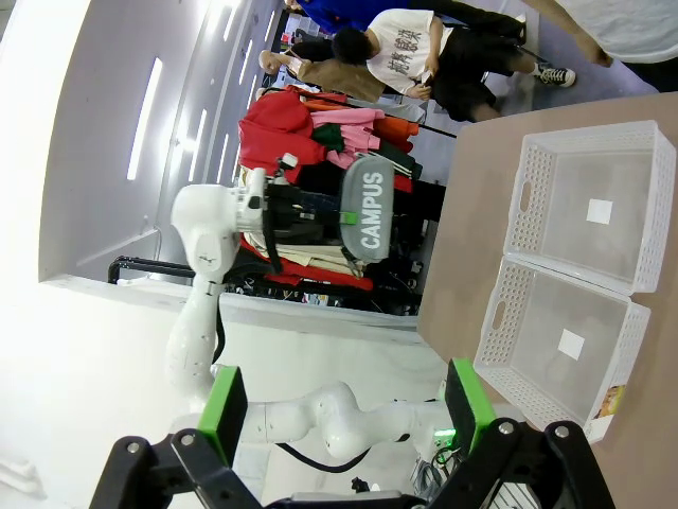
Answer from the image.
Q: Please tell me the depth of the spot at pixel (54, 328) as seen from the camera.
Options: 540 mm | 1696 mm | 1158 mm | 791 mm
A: 1696 mm
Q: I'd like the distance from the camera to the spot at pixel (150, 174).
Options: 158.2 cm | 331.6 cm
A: 331.6 cm
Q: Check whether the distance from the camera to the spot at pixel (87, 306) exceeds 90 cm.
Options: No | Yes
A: Yes
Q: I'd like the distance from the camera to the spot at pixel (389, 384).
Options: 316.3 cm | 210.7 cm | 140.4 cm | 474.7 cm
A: 210.7 cm
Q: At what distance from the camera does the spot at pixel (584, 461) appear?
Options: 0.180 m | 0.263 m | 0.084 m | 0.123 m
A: 0.084 m
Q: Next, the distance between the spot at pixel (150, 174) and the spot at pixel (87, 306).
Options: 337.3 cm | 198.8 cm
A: 198.8 cm
